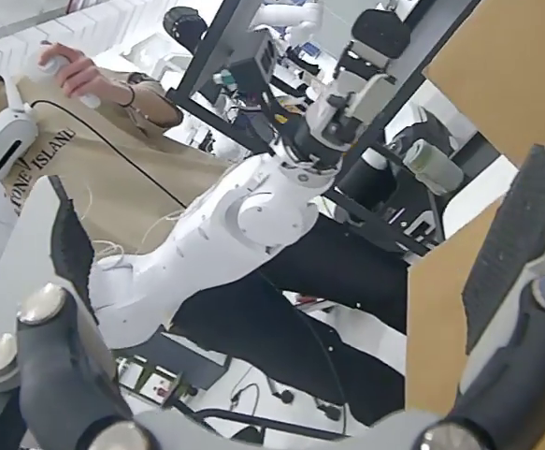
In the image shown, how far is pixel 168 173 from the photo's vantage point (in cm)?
92.4

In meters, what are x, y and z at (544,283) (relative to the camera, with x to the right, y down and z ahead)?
(0.044, 0.010, 0.073)

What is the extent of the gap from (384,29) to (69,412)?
41.8 centimetres

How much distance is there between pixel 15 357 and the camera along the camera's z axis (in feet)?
0.278

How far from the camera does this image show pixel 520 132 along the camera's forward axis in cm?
31.9

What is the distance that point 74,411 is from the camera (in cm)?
7.2

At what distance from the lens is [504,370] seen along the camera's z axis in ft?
0.226

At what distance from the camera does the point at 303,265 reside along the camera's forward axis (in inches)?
36.51

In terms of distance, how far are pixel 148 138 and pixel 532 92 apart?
0.785m

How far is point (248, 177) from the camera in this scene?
0.520 m

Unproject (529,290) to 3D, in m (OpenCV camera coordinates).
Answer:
(0.042, 0.011, 0.074)

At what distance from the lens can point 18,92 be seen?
914 millimetres

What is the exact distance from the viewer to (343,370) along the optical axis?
0.961 meters

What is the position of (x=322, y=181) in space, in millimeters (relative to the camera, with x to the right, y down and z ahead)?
(50, -42, 484)
